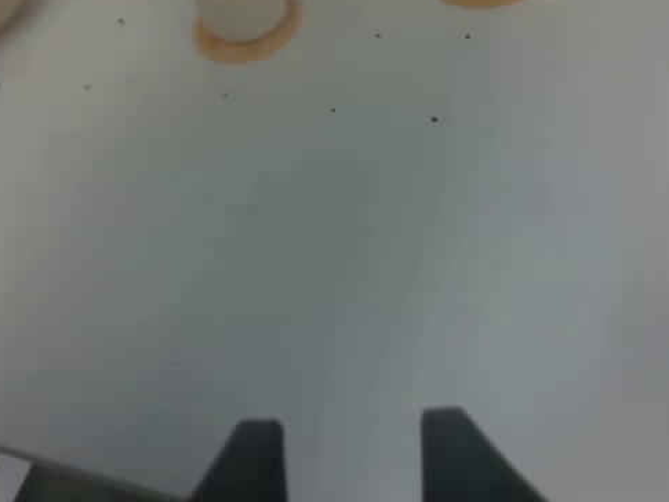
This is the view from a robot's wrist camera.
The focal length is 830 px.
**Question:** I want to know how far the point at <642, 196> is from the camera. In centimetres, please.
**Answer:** approx. 43.4cm

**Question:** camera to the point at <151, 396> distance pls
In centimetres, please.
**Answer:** approx. 40.8cm

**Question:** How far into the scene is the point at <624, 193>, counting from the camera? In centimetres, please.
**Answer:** approx. 43.6cm

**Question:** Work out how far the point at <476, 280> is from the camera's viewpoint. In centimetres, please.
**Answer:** approx. 41.8cm

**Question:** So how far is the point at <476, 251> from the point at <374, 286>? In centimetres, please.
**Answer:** approx. 5.5cm

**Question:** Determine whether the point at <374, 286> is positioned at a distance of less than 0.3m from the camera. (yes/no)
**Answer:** no

